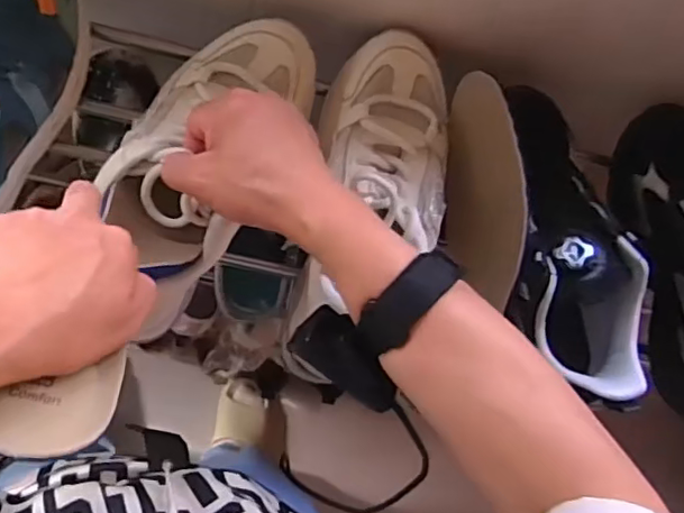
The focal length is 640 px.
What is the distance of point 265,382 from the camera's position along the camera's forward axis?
1185 mm

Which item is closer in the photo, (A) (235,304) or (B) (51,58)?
(B) (51,58)

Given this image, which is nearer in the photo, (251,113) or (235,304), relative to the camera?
(251,113)

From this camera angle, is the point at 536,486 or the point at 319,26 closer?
the point at 536,486

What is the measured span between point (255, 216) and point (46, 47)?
0.22 m

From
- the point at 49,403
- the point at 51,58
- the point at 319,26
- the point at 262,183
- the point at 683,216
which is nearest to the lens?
the point at 49,403

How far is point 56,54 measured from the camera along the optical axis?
18.08 inches

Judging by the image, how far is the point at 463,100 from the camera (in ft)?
1.64

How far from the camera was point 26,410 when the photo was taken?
0.893 ft

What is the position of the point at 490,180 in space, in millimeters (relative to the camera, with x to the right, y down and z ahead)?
(109, -54, 495)

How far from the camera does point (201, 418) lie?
121.1 cm

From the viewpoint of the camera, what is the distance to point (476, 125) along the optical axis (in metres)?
0.49

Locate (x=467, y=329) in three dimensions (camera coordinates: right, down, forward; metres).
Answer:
(0.064, 0.039, 0.336)

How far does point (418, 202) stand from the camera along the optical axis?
48.5cm

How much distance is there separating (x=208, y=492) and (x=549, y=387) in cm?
18.7

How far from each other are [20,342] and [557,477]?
0.25 meters

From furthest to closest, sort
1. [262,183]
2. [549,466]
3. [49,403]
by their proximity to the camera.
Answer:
1. [262,183]
2. [549,466]
3. [49,403]

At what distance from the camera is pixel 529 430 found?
313mm

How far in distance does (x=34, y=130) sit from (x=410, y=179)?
27.7 cm

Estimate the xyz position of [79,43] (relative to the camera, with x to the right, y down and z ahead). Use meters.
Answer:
(-0.196, -0.157, 0.480)

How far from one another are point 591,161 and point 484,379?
381 millimetres

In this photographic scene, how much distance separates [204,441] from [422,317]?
0.97 m

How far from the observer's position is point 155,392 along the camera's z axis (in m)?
1.20
